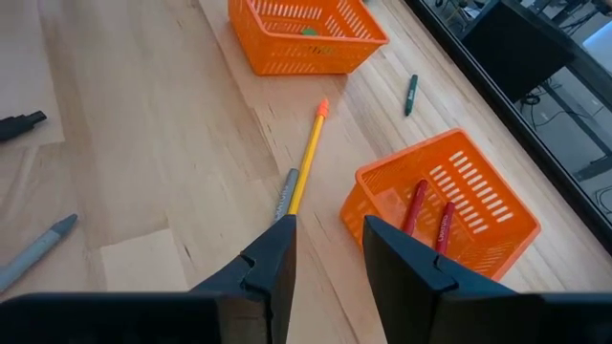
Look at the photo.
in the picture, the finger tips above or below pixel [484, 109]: below
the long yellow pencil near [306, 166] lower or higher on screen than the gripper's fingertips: higher
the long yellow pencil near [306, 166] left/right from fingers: 9 millimeters to the left
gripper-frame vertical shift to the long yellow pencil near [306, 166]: 32 millimeters down
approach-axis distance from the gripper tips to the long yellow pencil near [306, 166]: 157 millimeters
